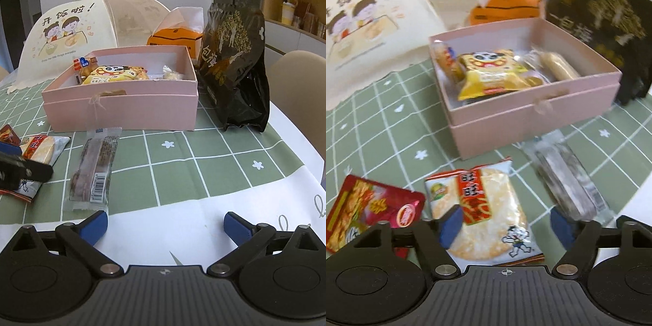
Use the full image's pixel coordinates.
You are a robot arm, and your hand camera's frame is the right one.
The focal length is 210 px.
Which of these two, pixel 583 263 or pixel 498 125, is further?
pixel 498 125

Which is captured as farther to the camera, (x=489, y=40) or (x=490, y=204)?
(x=489, y=40)

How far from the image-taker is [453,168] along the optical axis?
0.210m

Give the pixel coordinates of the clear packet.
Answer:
(568, 182)

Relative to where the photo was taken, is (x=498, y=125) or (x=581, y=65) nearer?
(x=498, y=125)

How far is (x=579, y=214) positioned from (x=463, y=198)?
0.344 ft

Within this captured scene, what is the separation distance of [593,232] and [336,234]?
233 mm

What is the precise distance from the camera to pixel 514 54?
32.9 cm

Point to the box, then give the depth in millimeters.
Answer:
[533,116], 195 millimeters

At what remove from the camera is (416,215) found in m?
0.174

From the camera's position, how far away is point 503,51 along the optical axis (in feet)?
0.881

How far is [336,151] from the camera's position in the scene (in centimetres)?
24.4

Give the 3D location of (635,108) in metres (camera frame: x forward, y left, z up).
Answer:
(0.242, -0.218, 0.082)

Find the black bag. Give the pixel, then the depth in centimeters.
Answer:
[615,34], 20.7 centimeters

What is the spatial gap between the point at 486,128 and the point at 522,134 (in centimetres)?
4.5

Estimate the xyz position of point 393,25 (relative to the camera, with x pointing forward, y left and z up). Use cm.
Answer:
(30.0, 19.1, 26.2)

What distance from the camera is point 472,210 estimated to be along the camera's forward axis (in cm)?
16.1

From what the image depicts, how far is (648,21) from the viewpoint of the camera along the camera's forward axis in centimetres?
15.0

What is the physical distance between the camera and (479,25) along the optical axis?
27.4 centimetres

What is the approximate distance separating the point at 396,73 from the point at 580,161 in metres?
0.348
